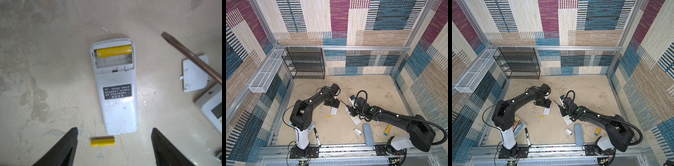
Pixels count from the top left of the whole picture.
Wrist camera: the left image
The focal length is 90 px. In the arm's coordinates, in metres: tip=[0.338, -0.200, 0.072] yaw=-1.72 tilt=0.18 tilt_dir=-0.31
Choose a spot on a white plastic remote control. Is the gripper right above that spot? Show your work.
White plastic remote control: pixel (115, 100)
Spot straight below the gripper: (112, 109)
Error right in the image ≈ 0.005 m
Error up in the image ≈ 0.013 m
Image right, in the arm's axes = (cos(yaw), sin(yaw)) = (cos(-1.72), sin(-1.72)) = (-0.149, -0.989)
Image up, in the arm's axes = (-sin(yaw), cos(yaw)) = (0.989, -0.149)
Move = error right * image right + error up * image up = 0.005 * (-0.149, -0.989) + 0.013 * (0.989, -0.149) = (0.012, -0.007) m
Goal = tip + move = (0.338, -0.200) + (0.012, -0.007) = (0.350, -0.207) m
Length of the move = sqrt(0.012^2 + (-0.007)^2) = 0.014 m
Lined up (within 0.02 m)? 0.014 < 0.02, so yes
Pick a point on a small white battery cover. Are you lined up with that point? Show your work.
Small white battery cover: pixel (194, 73)
Spot straight below the gripper: (112, 109)
Error right in the image ≈ 0.121 m
Error up in the image ≈ 0.045 m
Image right, in the arm's axes = (cos(yaw), sin(yaw)) = (cos(-1.72), sin(-1.72)) = (-0.149, -0.989)
Image up, in the arm's axes = (-sin(yaw), cos(yaw)) = (0.989, -0.149)
Move = error right * image right + error up * image up = 0.121 * (-0.149, -0.989) + 0.045 * (0.989, -0.149) = (0.026, -0.126) m
Goal = tip + move = (0.338, -0.200) + (0.026, -0.126) = (0.364, -0.326) m
Length of the move = sqrt(0.026^2 + (-0.126)^2) = 0.129 m
Lined up (within 0.02 m)? 0.129 >= 0.02, so no
